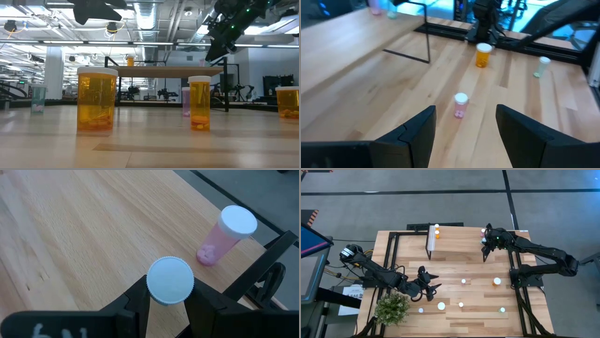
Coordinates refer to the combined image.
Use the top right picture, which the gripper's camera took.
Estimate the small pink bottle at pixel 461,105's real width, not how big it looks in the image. 2.6 centimeters
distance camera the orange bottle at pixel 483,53 The depth is 46.1 centimeters.
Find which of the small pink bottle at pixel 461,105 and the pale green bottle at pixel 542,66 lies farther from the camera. the pale green bottle
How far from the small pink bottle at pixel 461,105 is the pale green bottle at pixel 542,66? Just about 29.5 centimeters.
